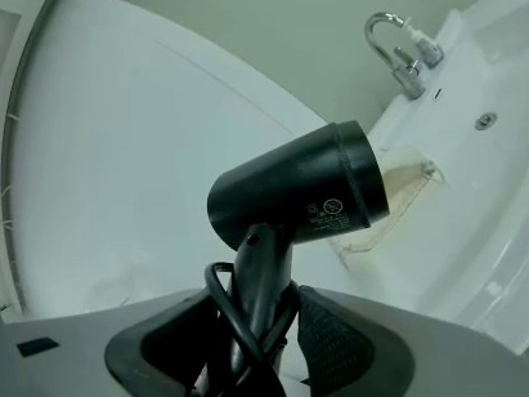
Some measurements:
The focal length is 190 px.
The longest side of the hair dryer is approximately 108 mm.
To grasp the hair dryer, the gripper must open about 61 mm.
